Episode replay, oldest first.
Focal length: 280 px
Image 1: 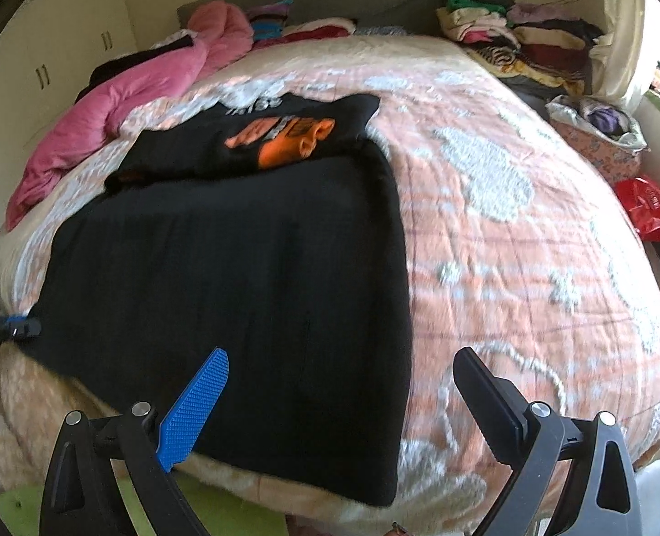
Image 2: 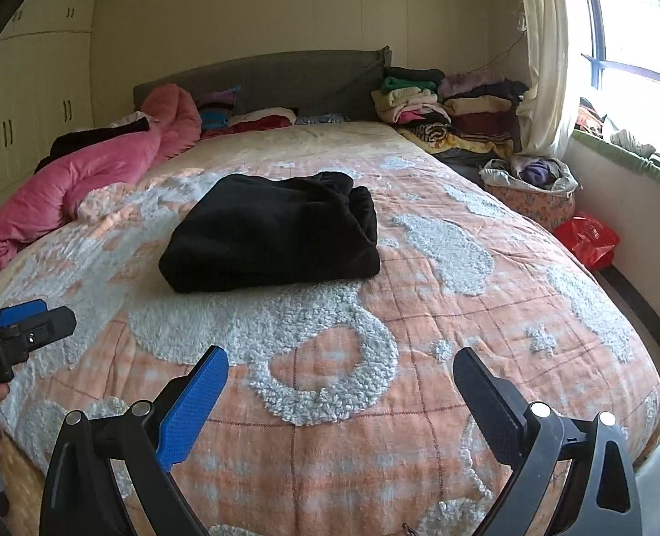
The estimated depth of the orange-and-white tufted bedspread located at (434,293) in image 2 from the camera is 0.229 m.
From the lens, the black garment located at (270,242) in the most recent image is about 0.224 m away.
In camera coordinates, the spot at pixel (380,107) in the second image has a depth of 1.674 m.
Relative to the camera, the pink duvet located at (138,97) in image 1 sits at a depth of 0.570 m.
